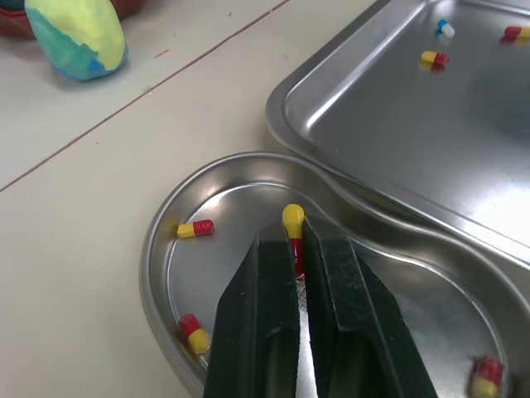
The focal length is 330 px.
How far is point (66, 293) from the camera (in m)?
0.159
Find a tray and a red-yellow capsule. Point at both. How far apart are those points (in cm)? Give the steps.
Tray: at (462, 296), depth ≈ 14.8 cm
Red-yellow capsule: at (197, 337), depth ≈ 13.9 cm
Gap across the image ≈ 12.0 cm
Depth gap = 14.8 − 13.9 = 0.9 cm
Straight-line distance = √(gap across the image² + depth gap²) = √(12.0² + 0.9²) = 12.0 cm
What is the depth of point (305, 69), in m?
0.228
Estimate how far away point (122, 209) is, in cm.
18.7
